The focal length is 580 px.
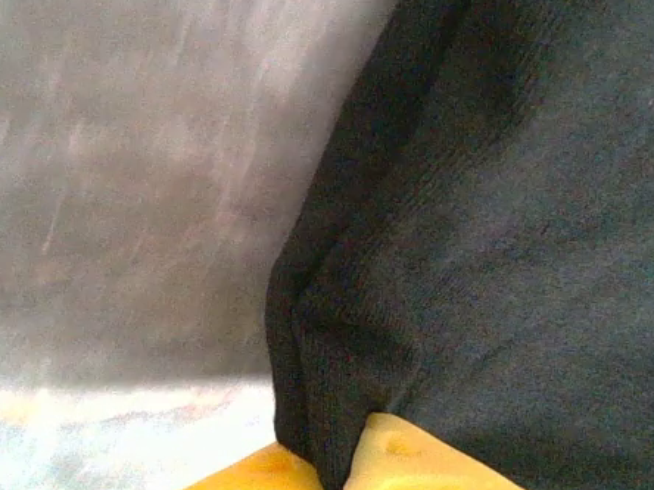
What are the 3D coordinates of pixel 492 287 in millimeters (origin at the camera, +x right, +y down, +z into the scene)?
(31, 8, 107)

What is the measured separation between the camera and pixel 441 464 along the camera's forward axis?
0.077 meters

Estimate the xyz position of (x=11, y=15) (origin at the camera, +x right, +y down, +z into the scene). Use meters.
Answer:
(-0.032, -0.024, 0.059)

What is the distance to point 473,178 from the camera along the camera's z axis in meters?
0.087

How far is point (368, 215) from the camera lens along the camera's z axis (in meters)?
0.087

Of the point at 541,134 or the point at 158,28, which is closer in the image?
the point at 158,28

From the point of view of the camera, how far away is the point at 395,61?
0.078m

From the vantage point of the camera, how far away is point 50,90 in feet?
0.211

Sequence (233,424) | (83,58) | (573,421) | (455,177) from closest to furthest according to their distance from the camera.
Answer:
1. (83,58)
2. (455,177)
3. (233,424)
4. (573,421)

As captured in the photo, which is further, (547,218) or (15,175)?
(547,218)

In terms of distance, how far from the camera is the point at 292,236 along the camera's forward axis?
89 mm

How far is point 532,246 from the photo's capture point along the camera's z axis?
106mm

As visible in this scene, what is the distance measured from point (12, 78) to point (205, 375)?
0.058 m

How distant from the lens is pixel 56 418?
95mm

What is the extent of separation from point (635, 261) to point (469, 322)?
41mm

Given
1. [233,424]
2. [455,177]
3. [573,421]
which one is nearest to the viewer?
[455,177]

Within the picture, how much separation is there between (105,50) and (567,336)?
0.109 m

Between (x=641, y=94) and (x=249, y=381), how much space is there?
0.084 m

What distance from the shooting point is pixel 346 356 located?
9.1cm

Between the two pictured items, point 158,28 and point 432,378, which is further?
point 432,378

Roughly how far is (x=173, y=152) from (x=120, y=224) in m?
0.013

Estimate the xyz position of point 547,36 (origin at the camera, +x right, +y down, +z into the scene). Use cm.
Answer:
(3.0, -2.8, 7.8)

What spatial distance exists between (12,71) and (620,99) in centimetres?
8.8
